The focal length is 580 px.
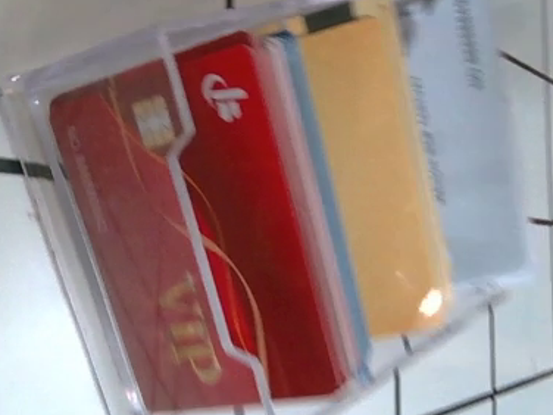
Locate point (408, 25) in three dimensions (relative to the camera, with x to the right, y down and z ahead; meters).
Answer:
(0.037, -0.052, 0.174)

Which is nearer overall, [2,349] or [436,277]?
[2,349]

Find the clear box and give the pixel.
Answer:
(77, 253)

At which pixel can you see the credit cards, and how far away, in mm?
(171, 240), 139 mm

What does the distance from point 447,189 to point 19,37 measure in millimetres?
129

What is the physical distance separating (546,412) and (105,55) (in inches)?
14.72

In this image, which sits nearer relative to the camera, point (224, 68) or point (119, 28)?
point (224, 68)

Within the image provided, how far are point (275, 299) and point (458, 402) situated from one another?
0.207 meters

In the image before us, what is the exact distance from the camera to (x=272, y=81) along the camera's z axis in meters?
0.132

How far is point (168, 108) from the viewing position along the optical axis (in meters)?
0.134

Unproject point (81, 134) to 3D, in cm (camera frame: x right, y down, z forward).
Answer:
(-4.8, -1.8, 14.2)

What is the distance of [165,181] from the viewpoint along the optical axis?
0.137 metres

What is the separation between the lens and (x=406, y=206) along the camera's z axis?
166 millimetres

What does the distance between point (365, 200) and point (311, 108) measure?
0.113 feet

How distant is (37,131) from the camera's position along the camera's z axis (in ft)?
0.483

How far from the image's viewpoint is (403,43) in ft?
0.574

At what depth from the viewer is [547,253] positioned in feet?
1.345

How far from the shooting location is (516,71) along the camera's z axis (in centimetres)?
39.1

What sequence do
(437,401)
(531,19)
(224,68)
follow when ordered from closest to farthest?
1. (224,68)
2. (437,401)
3. (531,19)
